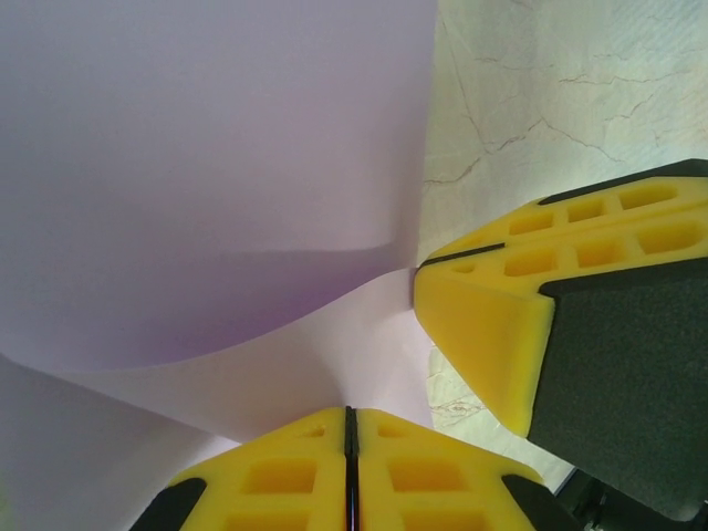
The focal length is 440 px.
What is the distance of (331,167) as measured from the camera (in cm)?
9.8

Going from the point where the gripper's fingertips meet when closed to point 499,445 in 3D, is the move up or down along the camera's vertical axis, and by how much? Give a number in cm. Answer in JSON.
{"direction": "down", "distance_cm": 5.1}

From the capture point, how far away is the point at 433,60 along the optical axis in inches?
4.35

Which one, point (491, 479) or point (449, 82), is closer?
point (491, 479)

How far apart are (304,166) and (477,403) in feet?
0.434

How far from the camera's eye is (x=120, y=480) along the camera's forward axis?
8.3 cm

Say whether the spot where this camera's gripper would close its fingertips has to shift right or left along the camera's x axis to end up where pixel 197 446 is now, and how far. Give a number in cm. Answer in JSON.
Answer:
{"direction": "left", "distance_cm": 3.3}

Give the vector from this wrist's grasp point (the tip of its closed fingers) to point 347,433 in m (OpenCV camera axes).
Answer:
(-0.001, -0.006, -0.016)

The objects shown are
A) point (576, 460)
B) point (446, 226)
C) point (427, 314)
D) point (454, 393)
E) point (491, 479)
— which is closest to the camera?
point (491, 479)

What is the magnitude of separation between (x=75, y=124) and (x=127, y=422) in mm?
54

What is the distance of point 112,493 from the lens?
8.3cm

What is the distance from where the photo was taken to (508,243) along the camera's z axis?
100 millimetres

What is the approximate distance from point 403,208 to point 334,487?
0.075 meters

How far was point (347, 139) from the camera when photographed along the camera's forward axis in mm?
99

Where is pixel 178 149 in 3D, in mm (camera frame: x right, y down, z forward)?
(-29, -20, 75)

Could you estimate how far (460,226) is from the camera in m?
0.137

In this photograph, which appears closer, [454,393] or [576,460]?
[576,460]

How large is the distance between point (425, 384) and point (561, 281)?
0.263ft

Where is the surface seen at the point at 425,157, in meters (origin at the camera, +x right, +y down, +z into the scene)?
(0.021, -0.030, 0.118)

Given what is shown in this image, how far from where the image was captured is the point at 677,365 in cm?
7.0

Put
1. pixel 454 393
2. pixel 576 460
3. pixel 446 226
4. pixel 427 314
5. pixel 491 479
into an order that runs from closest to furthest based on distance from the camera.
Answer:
pixel 491 479
pixel 576 460
pixel 427 314
pixel 446 226
pixel 454 393

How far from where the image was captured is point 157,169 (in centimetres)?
7.3

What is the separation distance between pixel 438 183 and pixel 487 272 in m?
0.041

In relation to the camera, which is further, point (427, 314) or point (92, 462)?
point (427, 314)

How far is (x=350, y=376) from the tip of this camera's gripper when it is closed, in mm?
25

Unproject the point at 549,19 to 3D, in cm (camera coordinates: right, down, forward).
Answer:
(6.6, -8.1, 14.1)

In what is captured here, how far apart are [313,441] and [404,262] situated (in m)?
0.063
